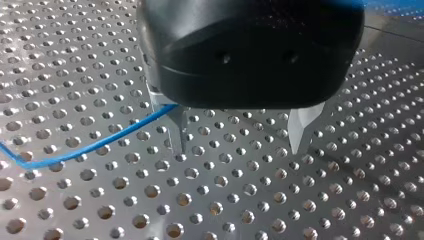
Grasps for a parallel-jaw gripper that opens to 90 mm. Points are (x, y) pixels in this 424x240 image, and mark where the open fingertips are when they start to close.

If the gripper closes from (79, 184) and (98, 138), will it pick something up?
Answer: Yes

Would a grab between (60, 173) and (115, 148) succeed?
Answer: No

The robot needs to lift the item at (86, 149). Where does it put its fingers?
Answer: [[79, 185], [116, 120]]

